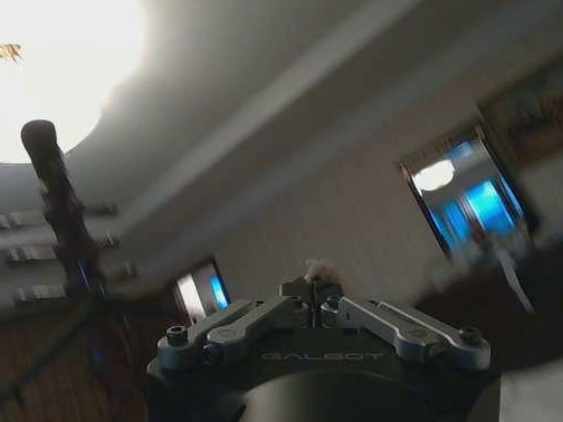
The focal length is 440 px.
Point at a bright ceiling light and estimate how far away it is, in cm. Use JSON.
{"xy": [437, 175], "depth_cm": 347.4}
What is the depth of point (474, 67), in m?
3.35
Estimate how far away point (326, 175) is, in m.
4.09
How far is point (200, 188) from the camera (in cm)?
395.7
